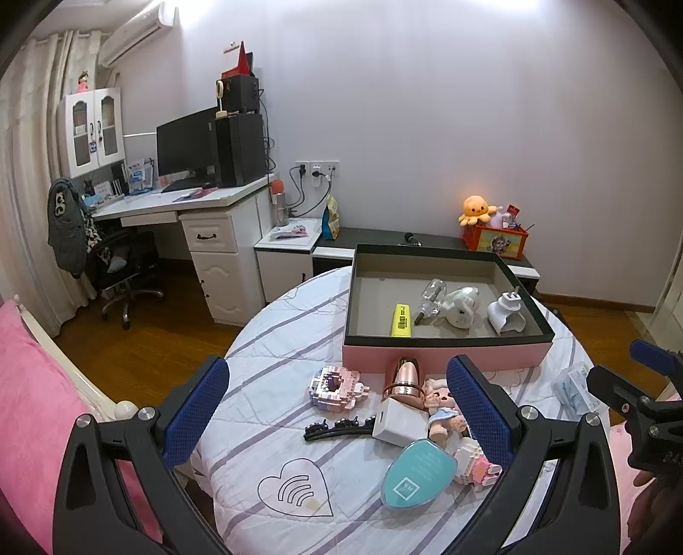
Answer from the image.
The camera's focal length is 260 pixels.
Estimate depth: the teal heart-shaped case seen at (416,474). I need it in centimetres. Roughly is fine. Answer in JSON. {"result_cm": 17}
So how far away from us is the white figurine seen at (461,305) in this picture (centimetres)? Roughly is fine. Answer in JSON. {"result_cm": 33}
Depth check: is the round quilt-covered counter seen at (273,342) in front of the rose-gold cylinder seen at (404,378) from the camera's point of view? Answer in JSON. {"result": false}
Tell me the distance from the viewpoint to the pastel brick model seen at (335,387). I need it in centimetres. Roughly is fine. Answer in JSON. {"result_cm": 27}
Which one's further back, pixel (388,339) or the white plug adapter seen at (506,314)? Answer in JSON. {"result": "white plug adapter seen at (506,314)"}
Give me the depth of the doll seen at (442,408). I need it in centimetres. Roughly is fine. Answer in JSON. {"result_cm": 23}
